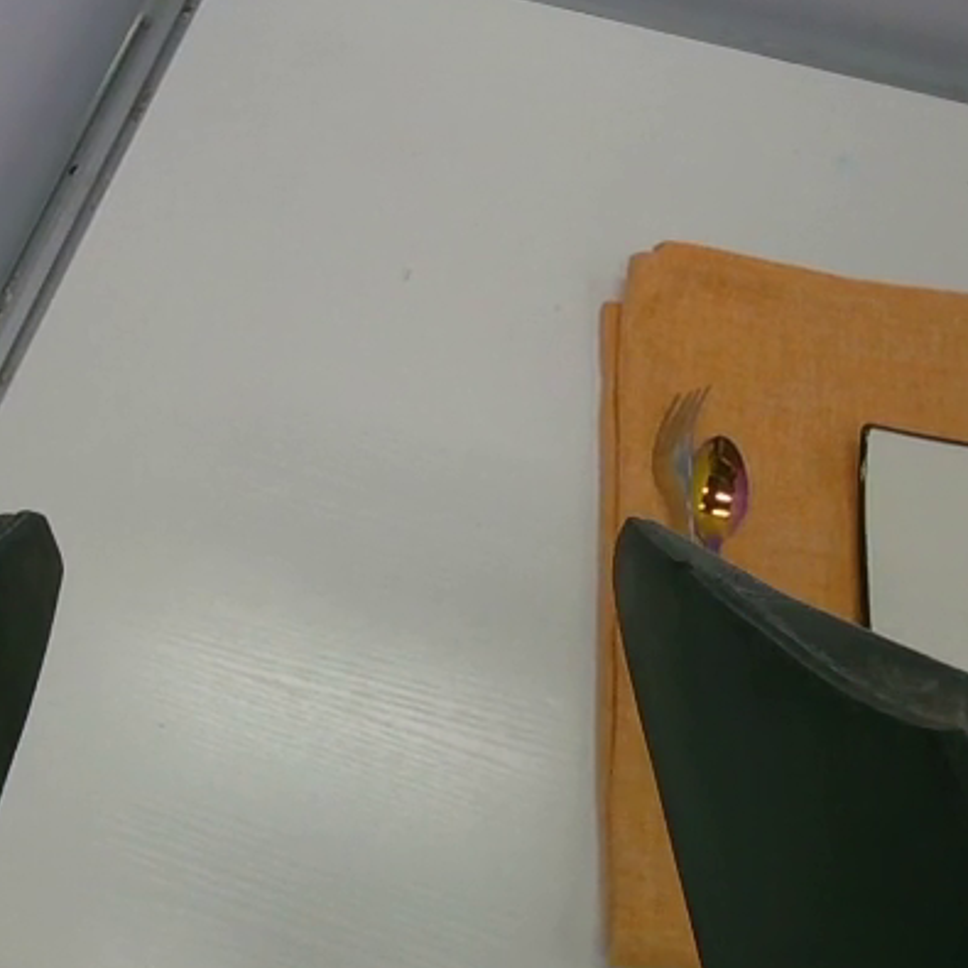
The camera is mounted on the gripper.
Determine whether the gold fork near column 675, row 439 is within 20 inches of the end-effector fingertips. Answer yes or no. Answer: yes
